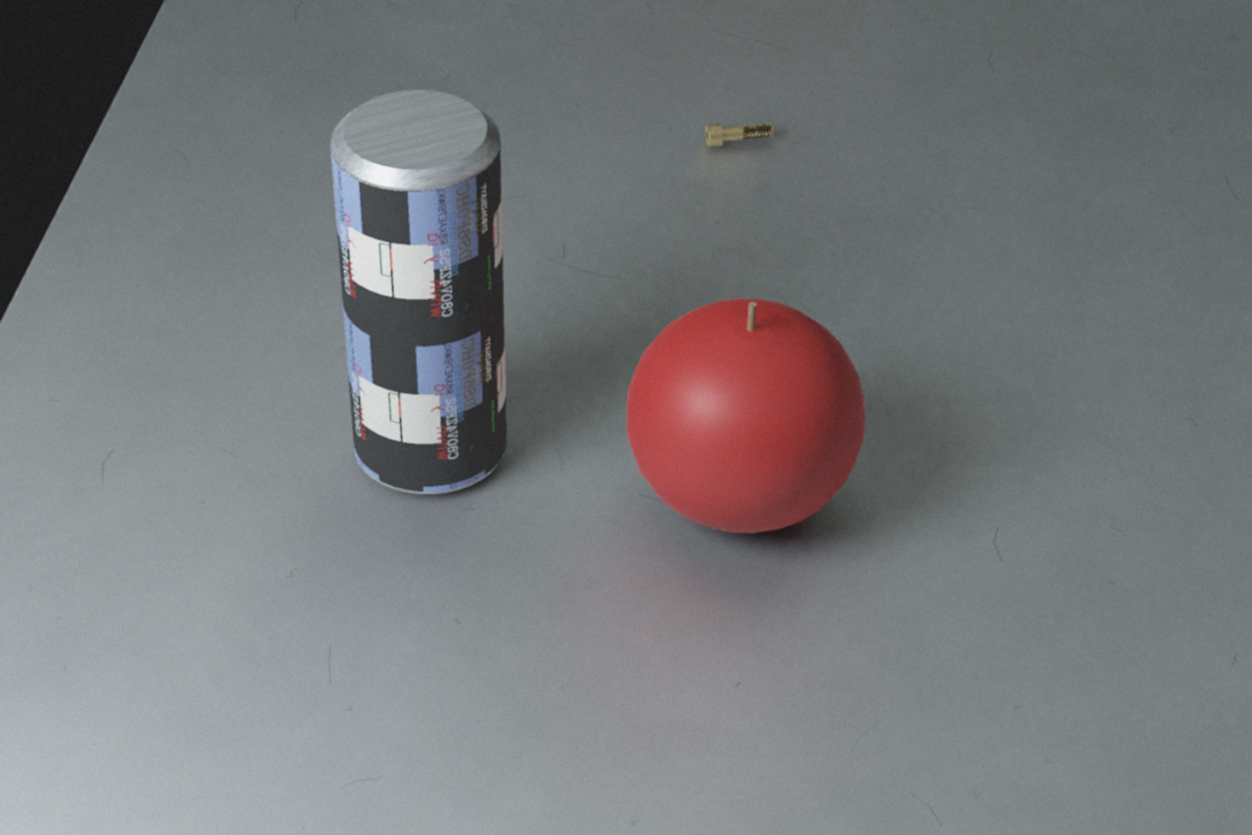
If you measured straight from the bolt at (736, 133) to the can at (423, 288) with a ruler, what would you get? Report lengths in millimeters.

260 millimeters

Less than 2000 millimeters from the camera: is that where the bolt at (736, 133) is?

Yes

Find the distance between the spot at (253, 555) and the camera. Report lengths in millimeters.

781 millimeters

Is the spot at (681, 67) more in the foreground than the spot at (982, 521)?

No

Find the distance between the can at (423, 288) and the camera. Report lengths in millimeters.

743 millimeters

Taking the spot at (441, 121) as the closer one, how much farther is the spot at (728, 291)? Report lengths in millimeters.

156 millimeters

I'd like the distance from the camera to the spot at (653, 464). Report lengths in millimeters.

765 millimeters

